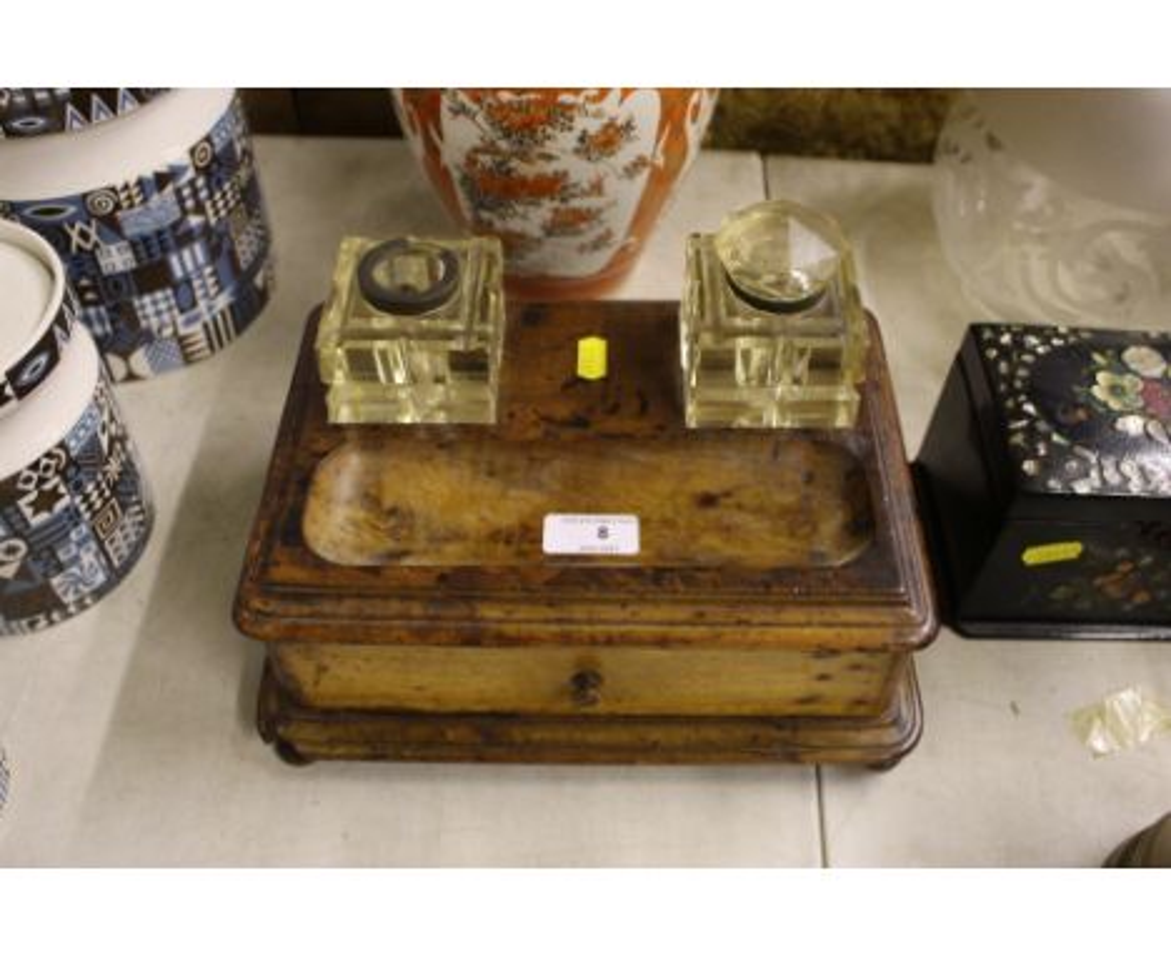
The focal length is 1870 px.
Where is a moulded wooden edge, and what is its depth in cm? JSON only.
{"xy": [589, 737], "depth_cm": 84.1}
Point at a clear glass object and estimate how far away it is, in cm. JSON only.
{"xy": [771, 324], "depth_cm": 82.5}
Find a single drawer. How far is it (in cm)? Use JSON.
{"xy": [586, 681], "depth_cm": 81.1}
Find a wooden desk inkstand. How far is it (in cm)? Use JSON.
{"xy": [591, 519], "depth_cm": 81.7}
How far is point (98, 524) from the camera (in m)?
0.883
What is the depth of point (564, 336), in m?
0.880
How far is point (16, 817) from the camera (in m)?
0.849
